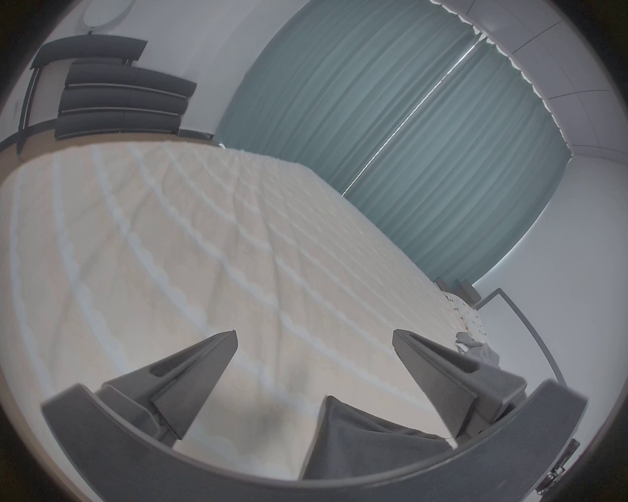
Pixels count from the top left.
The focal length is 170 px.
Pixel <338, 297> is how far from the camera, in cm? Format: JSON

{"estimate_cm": 30.6}

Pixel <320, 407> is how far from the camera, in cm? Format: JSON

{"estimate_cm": 14.4}

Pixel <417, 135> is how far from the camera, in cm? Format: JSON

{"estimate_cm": 112.1}

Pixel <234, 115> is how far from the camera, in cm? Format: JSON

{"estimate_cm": 145.0}

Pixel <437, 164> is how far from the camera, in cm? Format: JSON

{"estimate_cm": 115.9}

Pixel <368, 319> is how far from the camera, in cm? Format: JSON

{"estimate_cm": 31.5}

